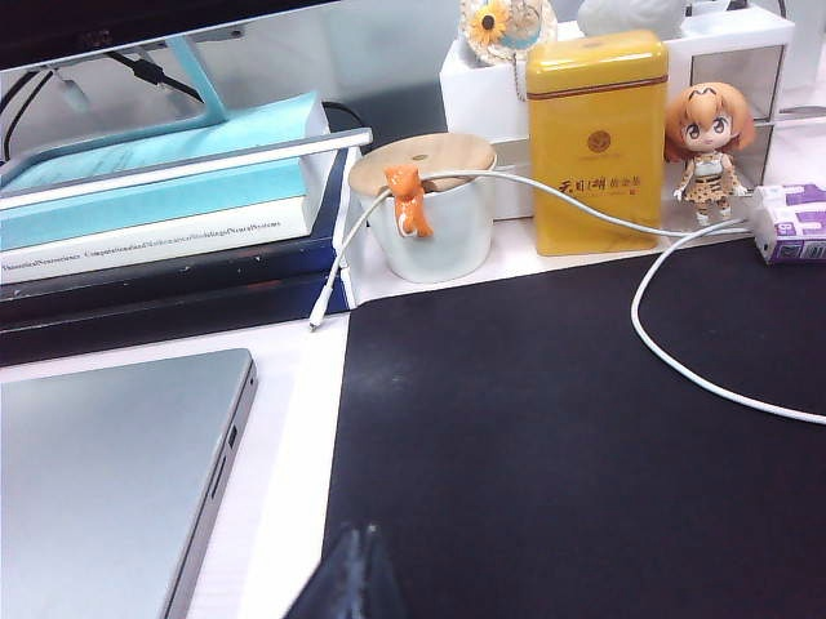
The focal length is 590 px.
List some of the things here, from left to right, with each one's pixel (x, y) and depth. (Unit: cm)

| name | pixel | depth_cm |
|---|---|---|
| silver laptop | [114, 480] | 28.8 |
| blue monitor stand | [214, 112] | 51.2 |
| blue book | [283, 121] | 47.7 |
| orange cat figurine | [403, 179] | 35.7 |
| round wooden lid | [445, 151] | 41.7 |
| white cup | [460, 218] | 39.3 |
| black desk mat | [515, 449] | 28.2 |
| yellow tin box | [596, 105] | 36.5 |
| anime girl figurine | [706, 121] | 37.6 |
| purple white box | [787, 222] | 36.3 |

